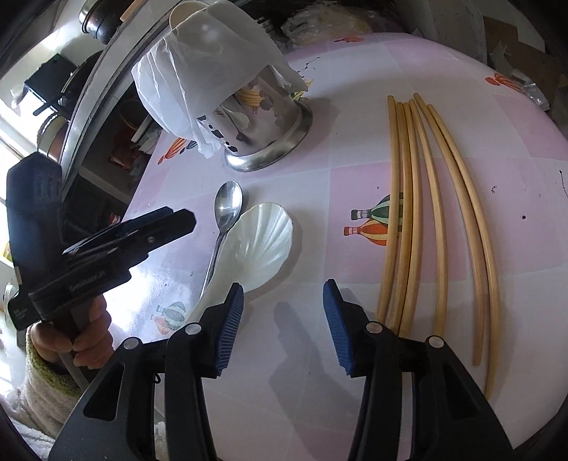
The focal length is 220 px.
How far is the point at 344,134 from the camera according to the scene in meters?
0.186

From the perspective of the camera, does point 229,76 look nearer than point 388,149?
Yes

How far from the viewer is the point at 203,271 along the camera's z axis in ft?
0.653

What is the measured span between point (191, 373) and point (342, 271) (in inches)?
4.34

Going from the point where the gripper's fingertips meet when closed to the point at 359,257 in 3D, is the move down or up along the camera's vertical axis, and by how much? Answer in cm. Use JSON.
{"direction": "up", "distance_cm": 2.1}

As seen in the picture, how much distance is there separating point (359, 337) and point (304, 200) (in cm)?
12.3

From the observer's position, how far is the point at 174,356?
2.37 inches

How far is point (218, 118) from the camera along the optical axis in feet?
0.573

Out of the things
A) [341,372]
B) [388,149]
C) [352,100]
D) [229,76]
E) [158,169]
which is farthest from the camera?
[158,169]

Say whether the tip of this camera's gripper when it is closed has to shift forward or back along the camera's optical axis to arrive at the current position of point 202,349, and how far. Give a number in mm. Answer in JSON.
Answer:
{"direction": "back", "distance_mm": 58}

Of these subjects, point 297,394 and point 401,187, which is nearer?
point 297,394

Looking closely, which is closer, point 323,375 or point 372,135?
point 323,375

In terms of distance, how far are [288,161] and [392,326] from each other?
0.169 meters

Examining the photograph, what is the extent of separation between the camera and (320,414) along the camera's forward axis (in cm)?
10.1

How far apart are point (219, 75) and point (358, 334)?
0.611 ft

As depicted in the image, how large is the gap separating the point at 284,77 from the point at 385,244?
0.177 metres

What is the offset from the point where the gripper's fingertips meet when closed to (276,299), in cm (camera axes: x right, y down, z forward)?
(-0.5, 1.0, 2.3)

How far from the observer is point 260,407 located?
0.118 m

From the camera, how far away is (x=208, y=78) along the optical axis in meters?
0.128

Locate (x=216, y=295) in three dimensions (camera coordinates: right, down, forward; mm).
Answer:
(-53, 50, 167)

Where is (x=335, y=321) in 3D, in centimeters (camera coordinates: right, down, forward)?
(2.5, 4.1, 9.3)

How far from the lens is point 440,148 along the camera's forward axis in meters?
0.133

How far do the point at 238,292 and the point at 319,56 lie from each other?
40.1cm

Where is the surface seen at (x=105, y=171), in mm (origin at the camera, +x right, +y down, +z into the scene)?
(-877, -316, 796)

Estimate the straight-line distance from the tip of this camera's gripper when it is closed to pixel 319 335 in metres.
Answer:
0.037

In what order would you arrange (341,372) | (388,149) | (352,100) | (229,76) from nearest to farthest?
1. (341,372)
2. (229,76)
3. (388,149)
4. (352,100)

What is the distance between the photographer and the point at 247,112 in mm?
176
